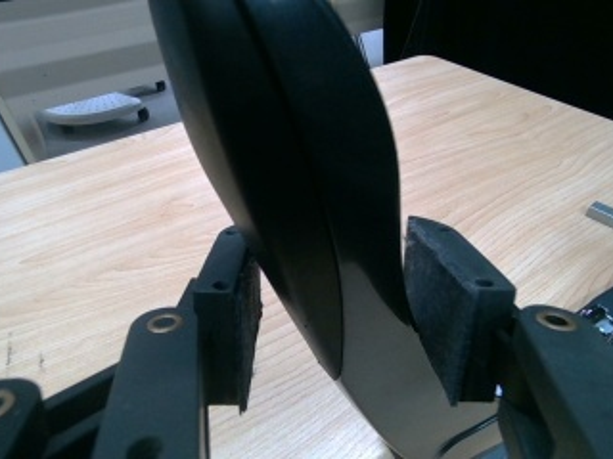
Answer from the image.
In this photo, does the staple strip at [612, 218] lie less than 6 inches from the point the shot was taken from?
no
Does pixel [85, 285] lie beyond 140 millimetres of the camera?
yes
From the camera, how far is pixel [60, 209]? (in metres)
About 0.407 metres.
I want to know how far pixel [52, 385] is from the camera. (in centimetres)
Its depth is about 26.3 centimetres.
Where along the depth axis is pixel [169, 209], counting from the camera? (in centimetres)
Looks like 40.1 centimetres.
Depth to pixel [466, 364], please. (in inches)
Around 3.0 inches.
